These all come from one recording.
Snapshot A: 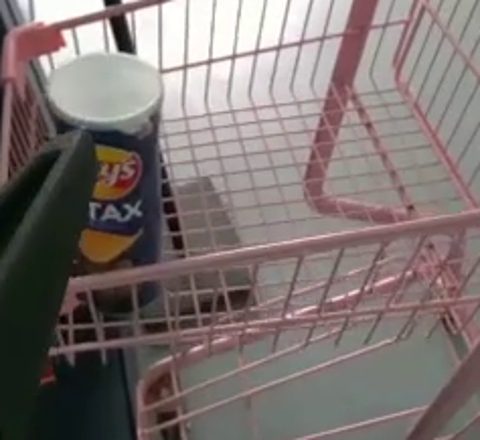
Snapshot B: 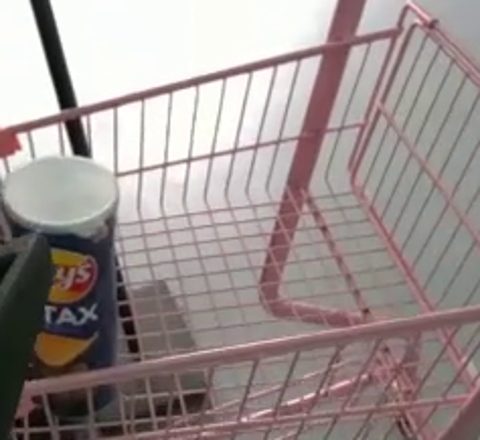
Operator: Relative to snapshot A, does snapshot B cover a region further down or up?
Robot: up
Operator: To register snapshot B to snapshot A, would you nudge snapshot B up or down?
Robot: up
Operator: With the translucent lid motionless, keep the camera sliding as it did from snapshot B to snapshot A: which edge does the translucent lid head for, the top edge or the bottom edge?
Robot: the top edge
